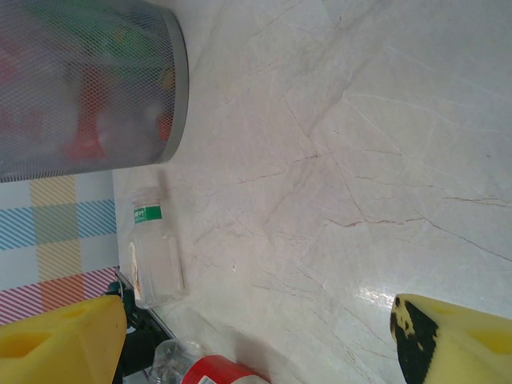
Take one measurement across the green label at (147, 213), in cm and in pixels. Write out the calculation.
Actual size ~ 3.6 cm
Edges: (134, 216), (161, 211)
Apparent size = sqrt((161 - 134)**2 + (216 - 211)**2) = 27 px
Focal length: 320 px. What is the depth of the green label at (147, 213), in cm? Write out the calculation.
Depth = focal length * actual size / apparent size = 320 * 3.6 / 27 = 42.7 cm
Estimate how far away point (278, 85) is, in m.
0.248
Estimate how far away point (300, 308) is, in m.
0.250
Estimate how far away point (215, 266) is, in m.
0.359
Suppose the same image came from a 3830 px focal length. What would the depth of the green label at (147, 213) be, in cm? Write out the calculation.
Depth = focal length * actual size / apparent size = 3830 * 3.6 / 27 = 510.7 cm
